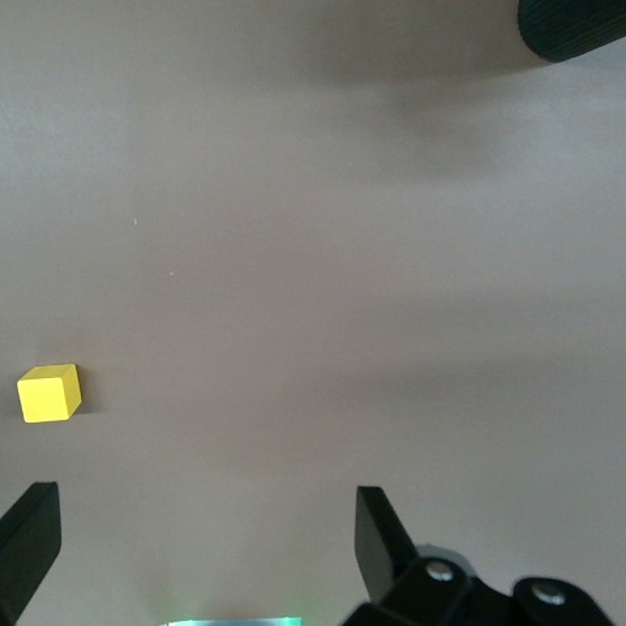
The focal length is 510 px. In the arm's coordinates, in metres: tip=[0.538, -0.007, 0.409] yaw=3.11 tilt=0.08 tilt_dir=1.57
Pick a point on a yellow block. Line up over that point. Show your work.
Yellow block: pixel (50, 387)
Where the gripper would land: (231, 295)
Gap right in the image ~ -0.194 m
Gap up in the image ~ -0.089 m
Image right, in the arm's axes = (cos(yaw), sin(yaw)) = (cos(3.11), sin(3.11)) = (-1.000, 0.032)
Image up, in the arm's axes = (-sin(yaw), cos(yaw)) = (-0.032, -1.000)
Move = gap right * image right + gap up * image up = -0.194 * (-1.000, 0.032) + (-0.089) * (-0.032, -1.000) = (0.197, 0.083) m
Target = tip + move = (0.538, -0.007) + (0.197, 0.083) = (0.735, 0.076) m
Length of the move = sqrt(0.197**2 + 0.083**2) = 0.214 m
Lined up before moving (within 0.02 m)? 0.214 >= 0.02, so no
